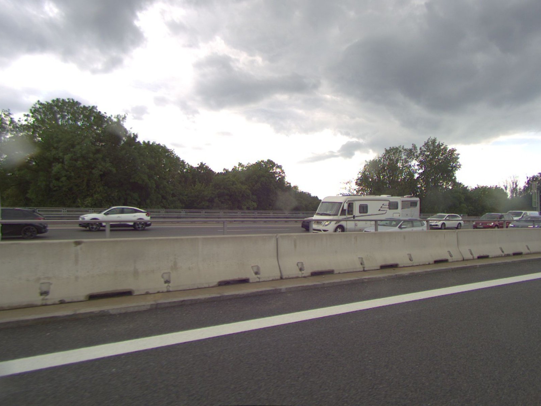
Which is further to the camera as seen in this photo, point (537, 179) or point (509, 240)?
point (537, 179)

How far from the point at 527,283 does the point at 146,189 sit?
181ft

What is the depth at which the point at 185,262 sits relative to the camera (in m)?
5.58

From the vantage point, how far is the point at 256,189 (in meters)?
78.4

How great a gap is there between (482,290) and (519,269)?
297cm

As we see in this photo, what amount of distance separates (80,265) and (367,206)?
19.5 m

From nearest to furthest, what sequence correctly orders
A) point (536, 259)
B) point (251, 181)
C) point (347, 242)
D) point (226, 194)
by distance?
point (347, 242) → point (536, 259) → point (226, 194) → point (251, 181)

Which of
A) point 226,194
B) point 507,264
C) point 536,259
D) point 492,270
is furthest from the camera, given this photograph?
point 226,194

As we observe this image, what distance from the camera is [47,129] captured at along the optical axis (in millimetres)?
41457

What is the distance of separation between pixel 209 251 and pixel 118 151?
1667 inches

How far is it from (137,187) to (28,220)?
53.1 metres

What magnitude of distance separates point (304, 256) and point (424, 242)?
398 cm

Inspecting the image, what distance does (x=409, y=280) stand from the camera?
6733 millimetres

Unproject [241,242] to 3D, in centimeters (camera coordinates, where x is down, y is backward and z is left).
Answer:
(70, -614, 54)

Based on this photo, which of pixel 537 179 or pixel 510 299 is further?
pixel 537 179

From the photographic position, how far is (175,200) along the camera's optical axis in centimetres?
5832

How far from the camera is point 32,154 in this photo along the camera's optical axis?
43.7m

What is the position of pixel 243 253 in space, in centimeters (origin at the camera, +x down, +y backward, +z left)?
(90, -614, 49)

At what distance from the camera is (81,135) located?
130 feet

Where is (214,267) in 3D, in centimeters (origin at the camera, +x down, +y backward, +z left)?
(108, -579, 99)

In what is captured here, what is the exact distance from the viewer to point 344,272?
7143 mm

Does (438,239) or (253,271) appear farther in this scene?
(438,239)

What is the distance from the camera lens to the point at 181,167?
7916 centimetres
